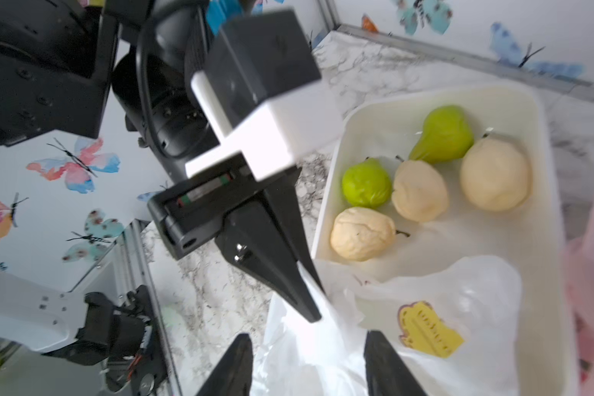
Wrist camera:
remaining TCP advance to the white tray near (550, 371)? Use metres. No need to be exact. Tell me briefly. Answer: 0.08 metres or so.
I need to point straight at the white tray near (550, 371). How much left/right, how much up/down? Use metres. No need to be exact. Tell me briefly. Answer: Just 0.21 metres right and 0.13 metres down.
